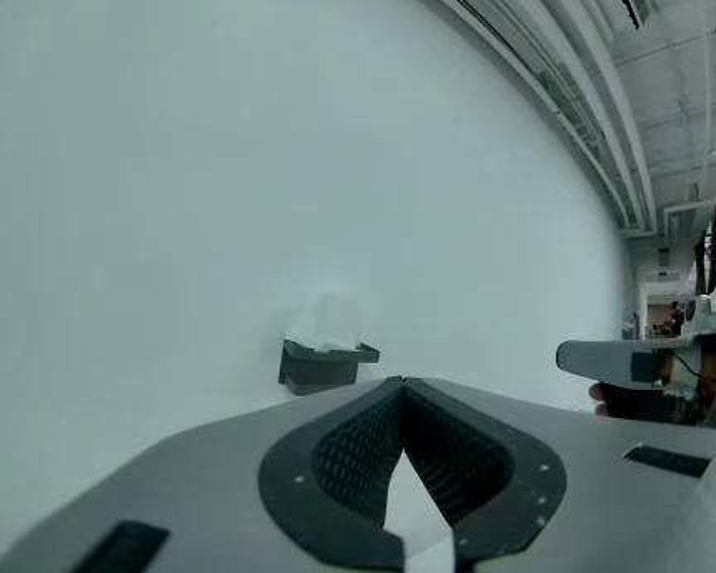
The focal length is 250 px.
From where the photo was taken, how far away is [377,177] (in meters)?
0.596

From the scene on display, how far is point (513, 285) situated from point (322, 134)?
874 mm

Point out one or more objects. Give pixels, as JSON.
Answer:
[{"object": "holder", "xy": [327, 363]}]

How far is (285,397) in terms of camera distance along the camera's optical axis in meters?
0.494

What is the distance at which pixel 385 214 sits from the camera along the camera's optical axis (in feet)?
1.994

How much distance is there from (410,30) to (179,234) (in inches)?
40.23

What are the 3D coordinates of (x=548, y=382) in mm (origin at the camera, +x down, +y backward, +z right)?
(537, -1068, 983)

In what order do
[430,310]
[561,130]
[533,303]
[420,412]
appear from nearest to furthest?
[420,412]
[430,310]
[533,303]
[561,130]

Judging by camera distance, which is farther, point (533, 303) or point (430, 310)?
point (533, 303)

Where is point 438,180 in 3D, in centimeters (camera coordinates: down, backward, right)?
(-32.4, -69.5, 24.1)

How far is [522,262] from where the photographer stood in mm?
924

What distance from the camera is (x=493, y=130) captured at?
860mm

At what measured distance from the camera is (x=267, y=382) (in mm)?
481

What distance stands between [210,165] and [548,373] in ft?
5.211

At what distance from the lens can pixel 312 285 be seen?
525mm

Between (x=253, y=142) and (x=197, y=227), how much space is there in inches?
8.08

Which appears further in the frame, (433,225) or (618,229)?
(618,229)

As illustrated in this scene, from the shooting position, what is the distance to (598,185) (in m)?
1.766
